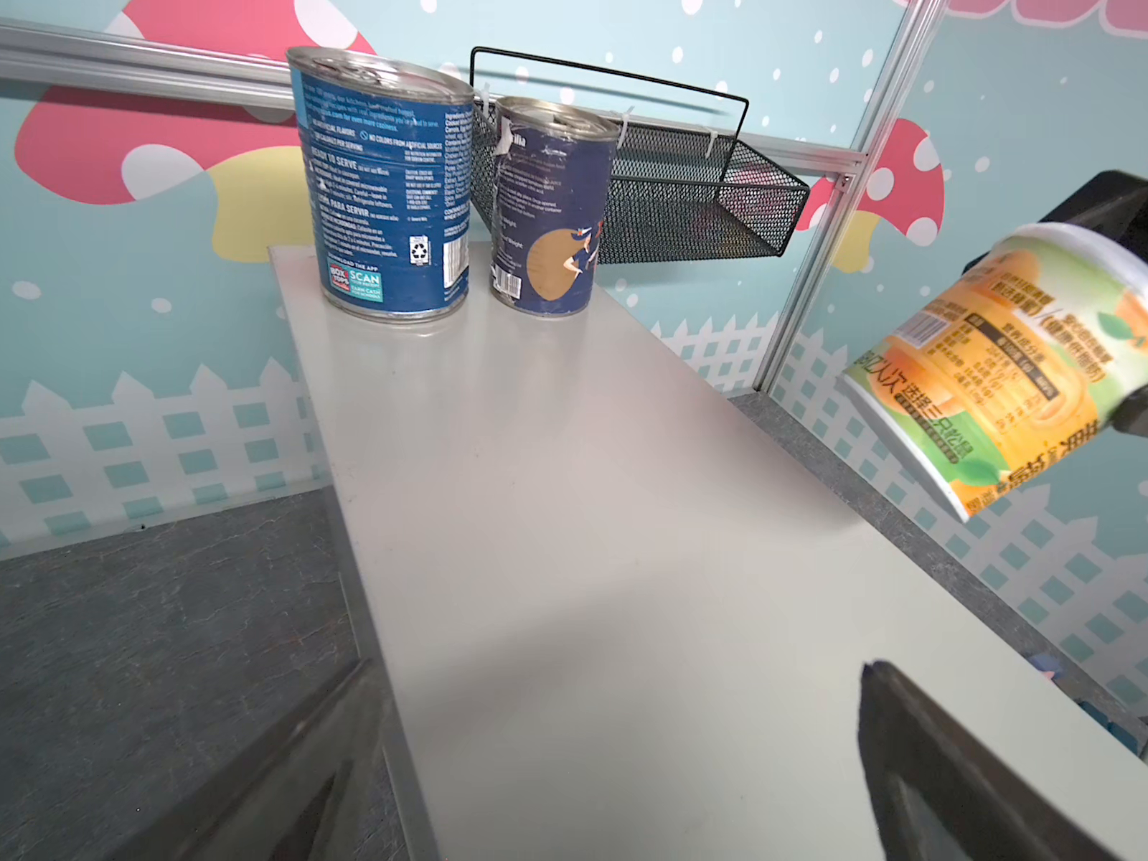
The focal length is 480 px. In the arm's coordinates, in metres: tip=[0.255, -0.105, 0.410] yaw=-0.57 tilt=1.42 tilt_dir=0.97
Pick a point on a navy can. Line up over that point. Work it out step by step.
Navy can: at (382, 112)
Spot straight below the gripper: (575, 803)
Gap right in the picture ≈ -0.117 m
Gap up in the picture ≈ 0.205 m
Picture right, in the arm's axes = (cos(yaw), sin(yaw)) = (cos(-0.57), sin(-0.57)) = (0.842, -0.540)
Picture up, in the arm's axes = (-sin(yaw), cos(yaw)) = (0.540, 0.842)
Move = gap right × picture right + gap up × picture up = -0.117 × (0.842, -0.540) + 0.205 × (0.540, 0.842) = (0.012, 0.236) m
New position = tip + move = (0.255, -0.105) + (0.012, 0.236) = (0.267, 0.131) m
Distance to move = √(0.012² + 0.236²) = 0.236 m
Lined up before moving (within 0.02 m)? 0.236 ≥ 0.02, so no
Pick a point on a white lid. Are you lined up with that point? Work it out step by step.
White lid: at (1085, 243)
Spot straight below the gripper: (575, 803)
Gap right in the picture ≈ 0.151 m
Gap up in the picture ≈ 0.118 m
Picture right, in the arm's axes = (cos(yaw), sin(yaw)) = (cos(-0.57), sin(-0.57)) = (0.842, -0.540)
Picture up, in the arm's axes = (-sin(yaw), cos(yaw)) = (0.540, 0.842)
Move = gap right × picture right + gap up × picture up = 0.151 × (0.842, -0.540) + 0.118 × (0.540, 0.842) = (0.191, 0.018) m
New position = tip + move = (0.255, -0.105) + (0.191, 0.018) = (0.446, -0.087) m
Distance to move = √(0.191² + 0.018²) = 0.192 m
Lined up (within 0.02 m)? 0.192 ≥ 0.02, so no
